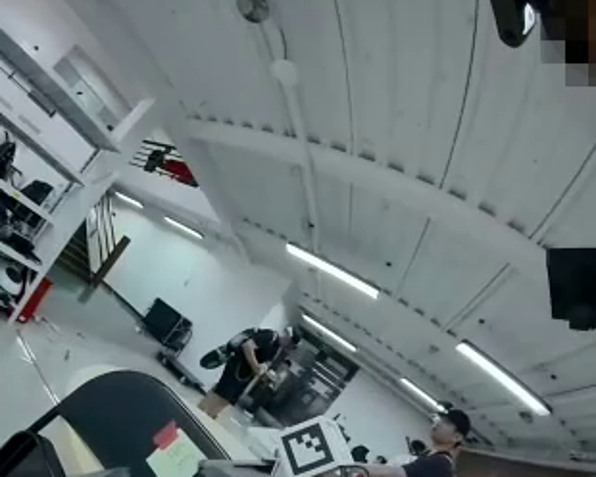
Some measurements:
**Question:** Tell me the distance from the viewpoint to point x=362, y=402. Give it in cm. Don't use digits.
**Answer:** Four hundred sixty-seven centimetres.

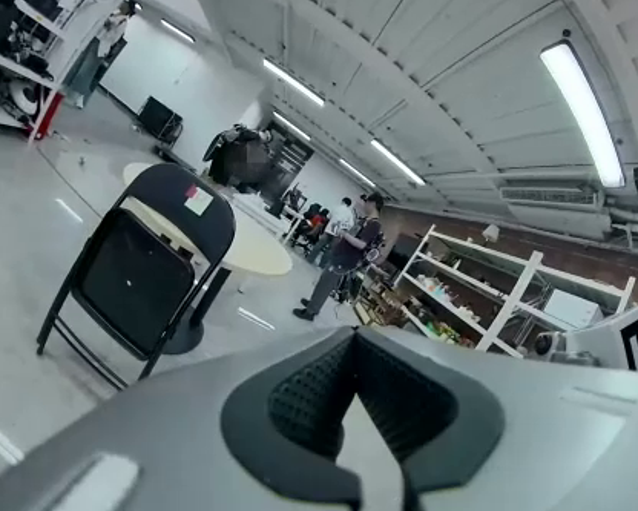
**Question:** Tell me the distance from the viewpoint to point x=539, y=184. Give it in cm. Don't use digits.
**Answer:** One hundred ninety-one centimetres.

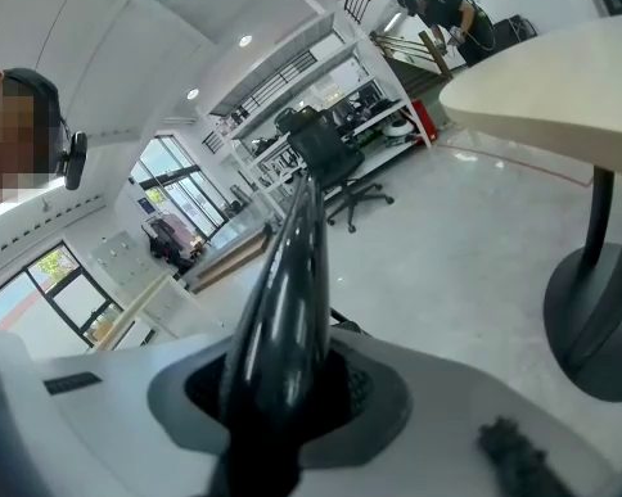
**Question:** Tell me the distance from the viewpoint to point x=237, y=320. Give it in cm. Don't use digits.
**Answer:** One hundred sixty-seven centimetres.

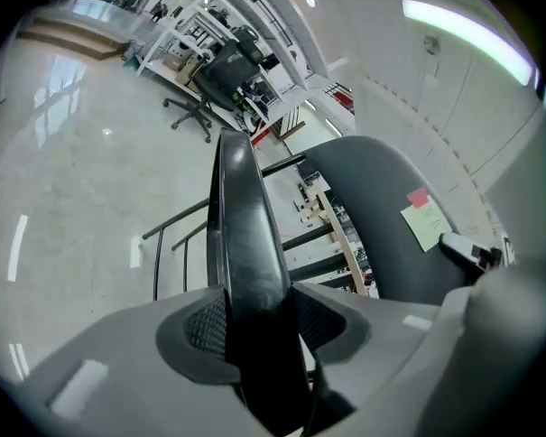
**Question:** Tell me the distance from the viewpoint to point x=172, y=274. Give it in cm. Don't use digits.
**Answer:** Fifty-five centimetres.

